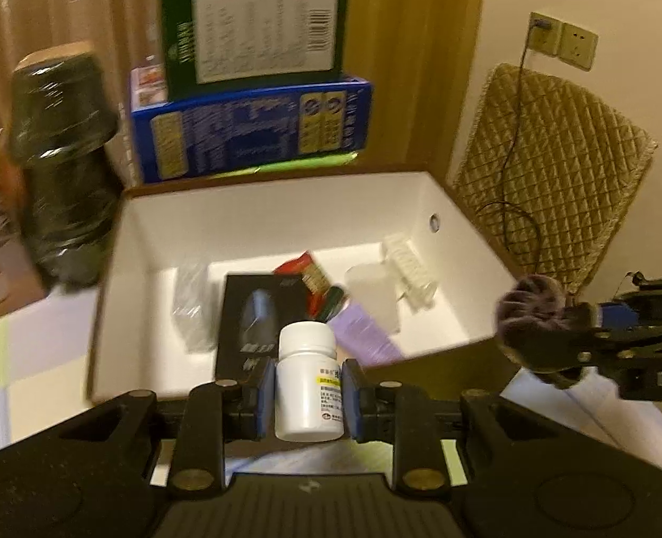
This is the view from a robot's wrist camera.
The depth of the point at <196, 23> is 309 mm.
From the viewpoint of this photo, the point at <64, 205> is 329 mm away.
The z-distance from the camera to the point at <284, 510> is 53 mm.
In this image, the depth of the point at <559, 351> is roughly 176 mm.
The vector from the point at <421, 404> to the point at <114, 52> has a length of 1340 mm.
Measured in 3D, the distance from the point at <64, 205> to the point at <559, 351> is 426 mm.
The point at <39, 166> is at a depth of 280 mm.
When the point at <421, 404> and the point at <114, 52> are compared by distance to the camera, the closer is the point at <421, 404>.
